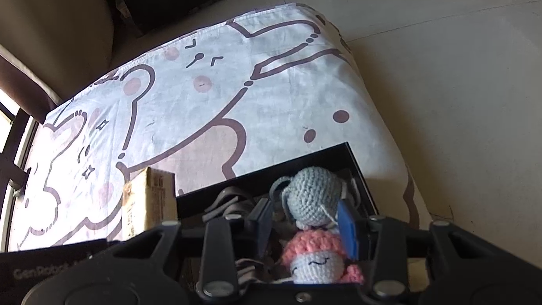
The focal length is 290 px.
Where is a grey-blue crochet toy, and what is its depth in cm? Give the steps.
Location: (312, 194)
Edges: (299, 171), (320, 226)
Size in the image = √((320 − 299)² + (226 − 171)²) = 59 px
Actual size ≈ 5.0 cm
Distance from the camera = focal length × actual size ÷ size in the image = 290 × 5.0 ÷ 59 = 24.6 cm
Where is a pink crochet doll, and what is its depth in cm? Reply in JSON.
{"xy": [314, 256], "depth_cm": 21.4}
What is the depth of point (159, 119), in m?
0.412
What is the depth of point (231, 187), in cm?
24.8
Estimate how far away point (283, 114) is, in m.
0.370
